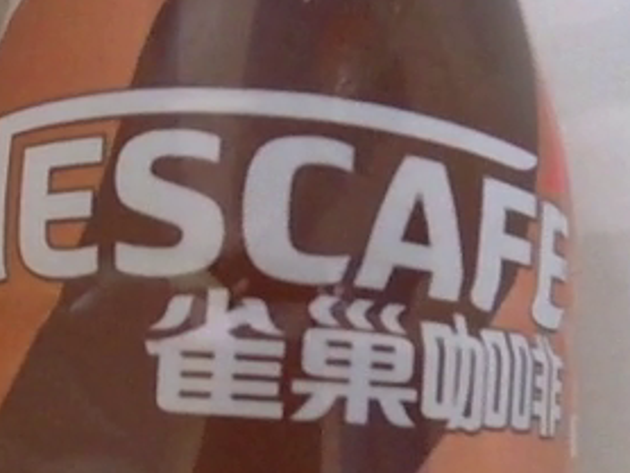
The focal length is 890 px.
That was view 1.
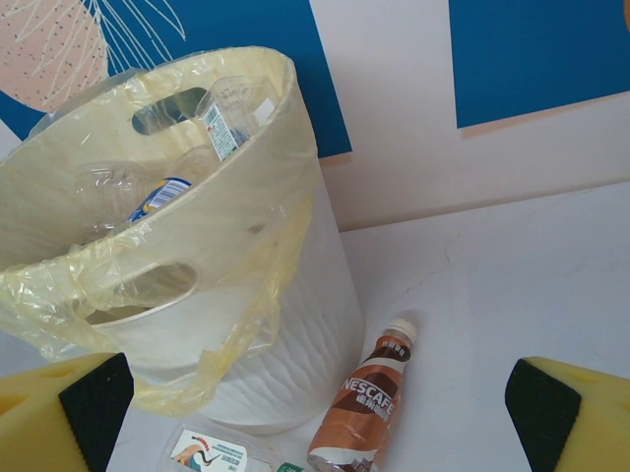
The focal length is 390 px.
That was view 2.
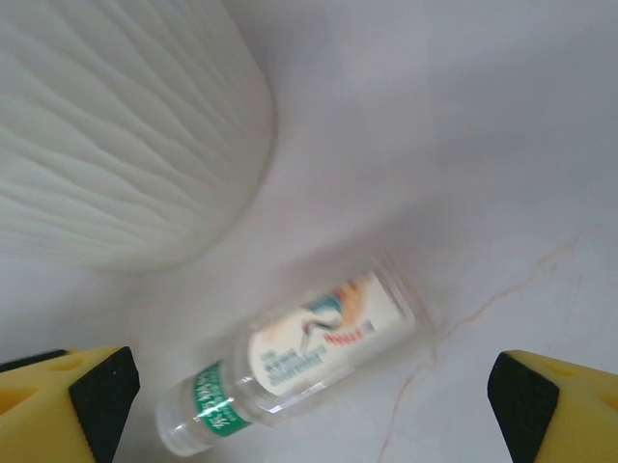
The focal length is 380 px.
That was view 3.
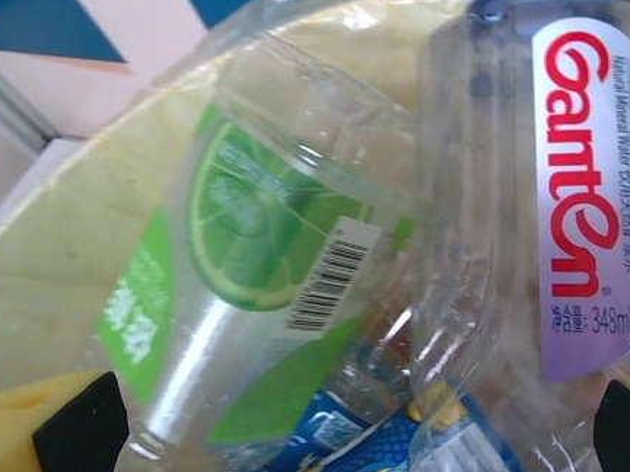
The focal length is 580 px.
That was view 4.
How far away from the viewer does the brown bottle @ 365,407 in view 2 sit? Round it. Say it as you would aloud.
Thirteen inches

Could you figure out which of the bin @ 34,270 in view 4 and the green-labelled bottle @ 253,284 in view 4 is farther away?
The bin

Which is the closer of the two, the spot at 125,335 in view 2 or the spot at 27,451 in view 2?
The spot at 27,451 in view 2

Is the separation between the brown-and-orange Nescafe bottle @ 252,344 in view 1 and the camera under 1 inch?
Nope

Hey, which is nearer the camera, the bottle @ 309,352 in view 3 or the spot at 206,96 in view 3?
The bottle @ 309,352 in view 3

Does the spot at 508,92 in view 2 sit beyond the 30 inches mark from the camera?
Nope

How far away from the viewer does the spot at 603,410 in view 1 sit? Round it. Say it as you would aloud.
Four inches

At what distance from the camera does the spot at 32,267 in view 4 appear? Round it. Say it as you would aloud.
Six inches

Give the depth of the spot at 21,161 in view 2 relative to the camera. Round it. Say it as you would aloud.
Thirteen inches

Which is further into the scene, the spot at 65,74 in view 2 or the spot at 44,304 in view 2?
The spot at 65,74 in view 2

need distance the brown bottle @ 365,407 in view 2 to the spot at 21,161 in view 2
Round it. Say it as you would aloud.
Fourteen inches

